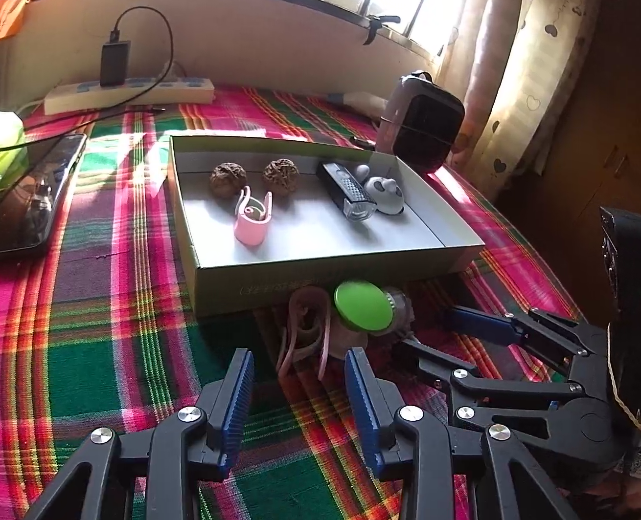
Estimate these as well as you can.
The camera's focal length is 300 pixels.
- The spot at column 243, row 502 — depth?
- About 3.5 inches.
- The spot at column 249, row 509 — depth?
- About 3.4 inches.
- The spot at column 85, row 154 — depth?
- About 8.0 inches.
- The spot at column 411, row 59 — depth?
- About 23.4 inches.
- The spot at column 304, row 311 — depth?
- About 5.9 inches.
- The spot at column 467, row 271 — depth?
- About 10.6 inches.
